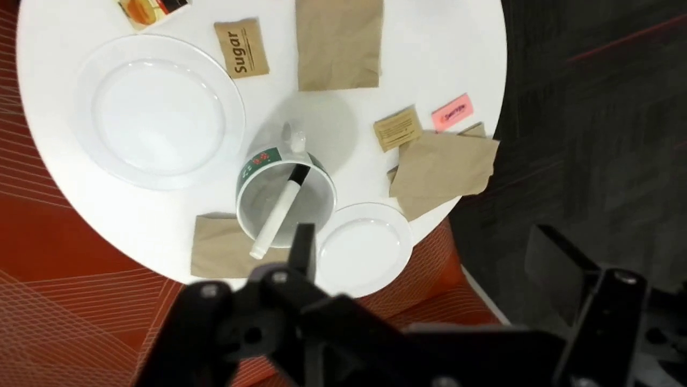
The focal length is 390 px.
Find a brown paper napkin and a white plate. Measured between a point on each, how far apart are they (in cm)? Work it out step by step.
Brown paper napkin: pixel (337, 23), depth ≈ 46.9 cm
White plate: pixel (161, 117), depth ≈ 46.6 cm
Difference across the image ≈ 23.7 cm
Depth difference = 46.9 − 46.6 = 0.3 cm
Total distance = √(difference across the image² + depth difference²) = √(23.7² + 0.3²) = 23.7 cm
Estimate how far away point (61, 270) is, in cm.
81.5
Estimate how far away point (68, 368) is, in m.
0.934
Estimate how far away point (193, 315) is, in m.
0.097
